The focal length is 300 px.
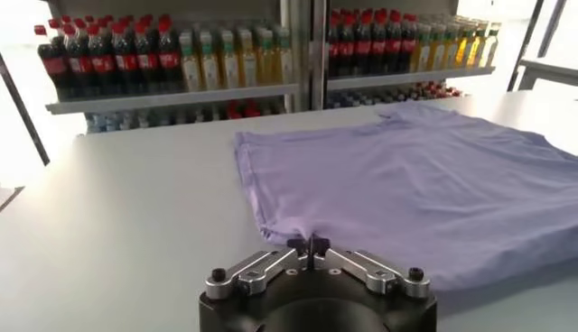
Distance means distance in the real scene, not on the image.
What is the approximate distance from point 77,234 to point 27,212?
0.100 m

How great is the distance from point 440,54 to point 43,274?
4.971 ft

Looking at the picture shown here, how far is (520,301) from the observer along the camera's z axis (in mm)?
277

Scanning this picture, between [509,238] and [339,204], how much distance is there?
200mm

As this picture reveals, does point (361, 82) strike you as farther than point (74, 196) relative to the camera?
Yes

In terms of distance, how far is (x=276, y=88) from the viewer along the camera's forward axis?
1.179 metres

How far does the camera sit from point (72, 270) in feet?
1.019

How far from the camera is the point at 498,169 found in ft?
1.580

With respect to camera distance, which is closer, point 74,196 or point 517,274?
point 517,274

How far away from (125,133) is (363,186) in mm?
481

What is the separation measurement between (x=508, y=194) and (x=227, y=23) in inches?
49.49

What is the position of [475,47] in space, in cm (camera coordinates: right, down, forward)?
(85.3, -56.6, 135.2)

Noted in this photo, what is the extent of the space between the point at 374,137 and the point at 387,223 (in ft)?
0.843

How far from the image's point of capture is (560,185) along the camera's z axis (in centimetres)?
44.0

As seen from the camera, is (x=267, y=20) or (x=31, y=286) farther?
(x=267, y=20)

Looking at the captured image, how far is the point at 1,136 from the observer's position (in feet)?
5.105

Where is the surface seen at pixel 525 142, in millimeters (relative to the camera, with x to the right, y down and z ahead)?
(447, -55, 559)

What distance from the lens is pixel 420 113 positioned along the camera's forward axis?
69.0cm

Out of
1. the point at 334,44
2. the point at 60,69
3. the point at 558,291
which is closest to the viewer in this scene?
the point at 558,291

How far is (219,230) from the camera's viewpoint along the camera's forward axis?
14.26 inches

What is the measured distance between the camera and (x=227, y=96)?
1.145 meters

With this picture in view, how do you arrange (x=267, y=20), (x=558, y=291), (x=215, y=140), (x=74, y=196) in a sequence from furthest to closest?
(x=267, y=20), (x=215, y=140), (x=74, y=196), (x=558, y=291)

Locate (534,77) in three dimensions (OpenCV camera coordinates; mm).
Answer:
(1031, -394, 1241)
